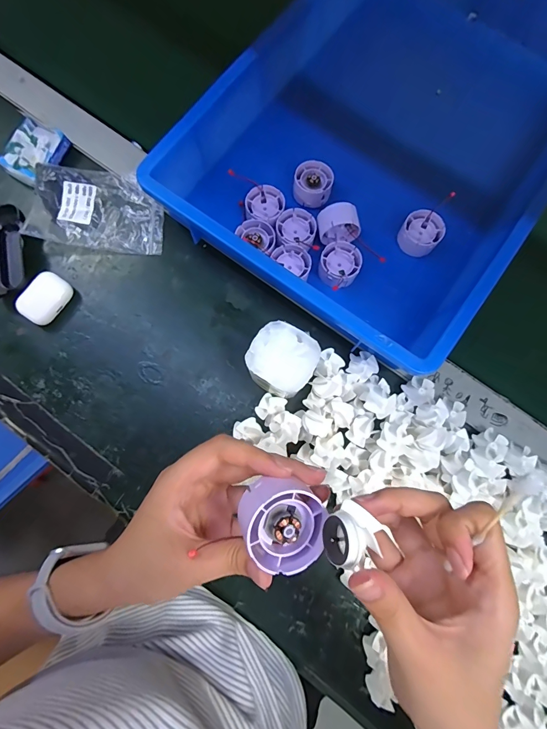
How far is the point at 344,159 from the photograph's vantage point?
49.1cm

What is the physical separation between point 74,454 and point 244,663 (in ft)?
0.99

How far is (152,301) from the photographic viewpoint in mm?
424

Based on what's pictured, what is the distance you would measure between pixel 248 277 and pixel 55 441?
0.29 metres

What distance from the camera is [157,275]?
431 millimetres

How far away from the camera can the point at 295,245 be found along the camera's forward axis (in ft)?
1.34

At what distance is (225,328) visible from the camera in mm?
416

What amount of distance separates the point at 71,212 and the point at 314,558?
46.6cm

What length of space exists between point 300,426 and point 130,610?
0.32 m

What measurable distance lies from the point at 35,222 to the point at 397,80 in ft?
1.74

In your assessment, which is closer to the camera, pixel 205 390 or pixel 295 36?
pixel 205 390

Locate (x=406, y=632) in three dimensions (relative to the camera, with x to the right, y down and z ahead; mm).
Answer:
(63, 127, 168)

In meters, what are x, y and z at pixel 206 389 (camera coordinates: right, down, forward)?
(-0.076, 0.029, 0.403)

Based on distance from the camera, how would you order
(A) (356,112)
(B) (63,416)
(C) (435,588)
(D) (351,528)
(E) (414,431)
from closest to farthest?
(D) (351,528) < (C) (435,588) < (E) (414,431) < (B) (63,416) < (A) (356,112)

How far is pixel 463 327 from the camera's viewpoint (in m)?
0.34

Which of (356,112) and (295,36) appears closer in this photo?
(295,36)

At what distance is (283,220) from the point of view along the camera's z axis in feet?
1.36

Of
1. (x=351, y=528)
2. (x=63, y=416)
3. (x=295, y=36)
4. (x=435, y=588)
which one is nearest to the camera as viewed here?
(x=351, y=528)

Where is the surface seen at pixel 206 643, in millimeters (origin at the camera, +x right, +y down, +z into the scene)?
(-76, 316, 401)

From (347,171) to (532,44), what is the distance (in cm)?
33.1

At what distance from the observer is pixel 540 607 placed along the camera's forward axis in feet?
1.13

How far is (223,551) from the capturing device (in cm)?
20.9

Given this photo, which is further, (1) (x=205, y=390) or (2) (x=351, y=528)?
(1) (x=205, y=390)
